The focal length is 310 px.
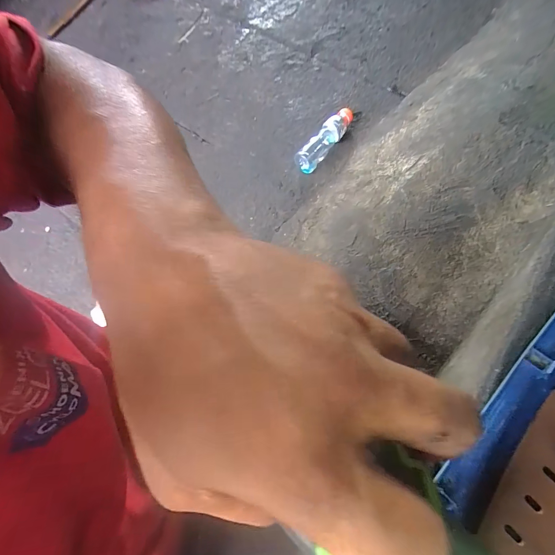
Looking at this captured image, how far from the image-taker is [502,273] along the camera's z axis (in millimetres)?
534

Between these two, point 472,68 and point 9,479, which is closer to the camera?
point 9,479

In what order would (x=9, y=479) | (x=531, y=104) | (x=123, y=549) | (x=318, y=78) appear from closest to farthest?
1. (x=9, y=479)
2. (x=123, y=549)
3. (x=531, y=104)
4. (x=318, y=78)

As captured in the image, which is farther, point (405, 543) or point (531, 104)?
point (531, 104)

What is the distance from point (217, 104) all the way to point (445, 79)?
0.604m

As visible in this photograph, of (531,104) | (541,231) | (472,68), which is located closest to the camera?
(541,231)

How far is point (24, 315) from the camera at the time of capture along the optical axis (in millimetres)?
226

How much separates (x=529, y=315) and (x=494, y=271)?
15.6cm

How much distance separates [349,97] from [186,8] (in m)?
0.628

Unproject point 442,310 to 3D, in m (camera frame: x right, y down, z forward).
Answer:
(0.296, 0.060, 0.557)

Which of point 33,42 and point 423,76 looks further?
point 423,76

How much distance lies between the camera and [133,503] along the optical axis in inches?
11.01

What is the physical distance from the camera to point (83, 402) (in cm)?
21.2

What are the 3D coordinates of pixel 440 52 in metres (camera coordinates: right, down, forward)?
(0.433, -0.598, 0.828)

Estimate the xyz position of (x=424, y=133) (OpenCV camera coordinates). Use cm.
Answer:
(31.5, -30.9, 66.8)

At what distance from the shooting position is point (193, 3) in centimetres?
98.8

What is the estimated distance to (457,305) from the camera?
1.805 feet

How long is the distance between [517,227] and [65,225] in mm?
1009

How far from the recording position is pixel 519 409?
33.8cm

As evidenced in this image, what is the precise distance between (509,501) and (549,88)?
708 millimetres

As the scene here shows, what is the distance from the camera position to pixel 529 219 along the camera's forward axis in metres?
0.528

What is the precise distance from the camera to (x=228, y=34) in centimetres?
99.5

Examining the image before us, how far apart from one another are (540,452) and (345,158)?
672mm
